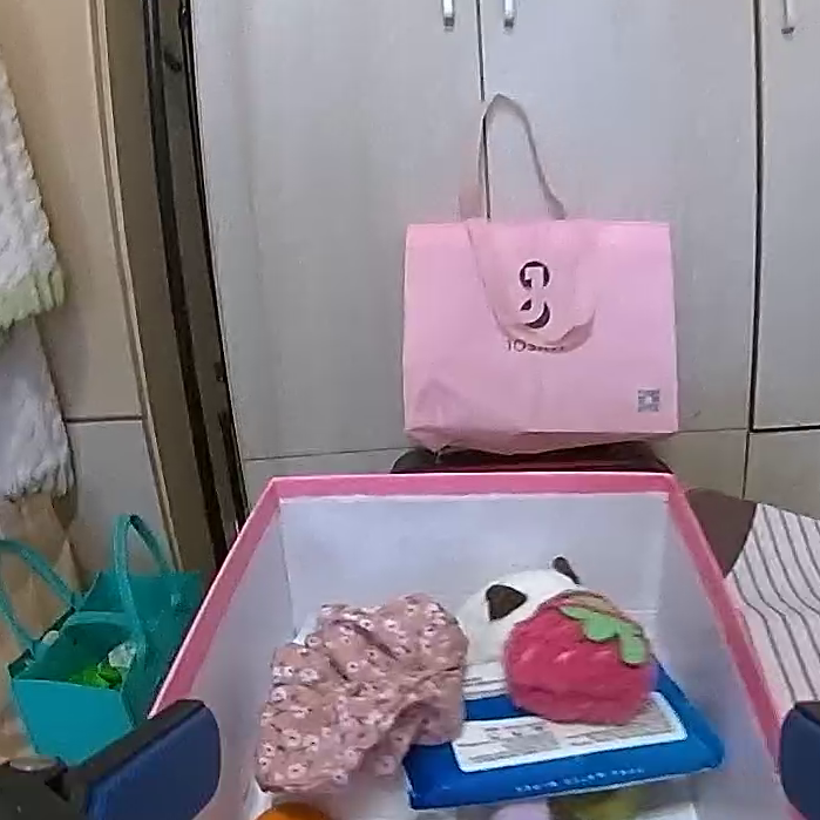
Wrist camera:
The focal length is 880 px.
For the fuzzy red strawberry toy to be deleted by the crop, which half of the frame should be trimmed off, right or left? right
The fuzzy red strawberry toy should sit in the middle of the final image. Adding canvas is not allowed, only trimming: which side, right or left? left
